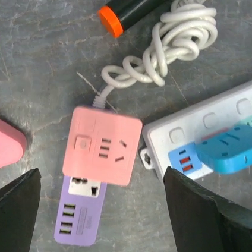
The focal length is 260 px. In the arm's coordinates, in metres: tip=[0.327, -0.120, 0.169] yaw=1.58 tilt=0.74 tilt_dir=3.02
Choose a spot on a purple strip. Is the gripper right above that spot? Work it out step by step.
Purple strip: at (79, 217)
Going straight down, the gripper lands at: (94, 154)
Gap right in the picture ~ -0.014 m
Gap up in the picture ~ -0.085 m
Picture right, in the arm's axes = (cos(yaw), sin(yaw)) = (cos(1.58), sin(1.58)) = (-0.009, 1.000)
Picture up, in the arm's axes = (-sin(yaw), cos(yaw)) = (-1.000, -0.009)
Move = gap right * picture right + gap up * picture up = -0.014 * (-0.009, 1.000) + (-0.085) * (-1.000, -0.009) = (0.085, -0.013) m
Target = tip + move = (0.327, -0.120) + (0.085, -0.013) = (0.412, -0.133) m
Length of the move = sqrt(0.085**2 + (-0.013)**2) = 0.086 m
Lined up (within 0.02 m)? 0.086 >= 0.02, so no
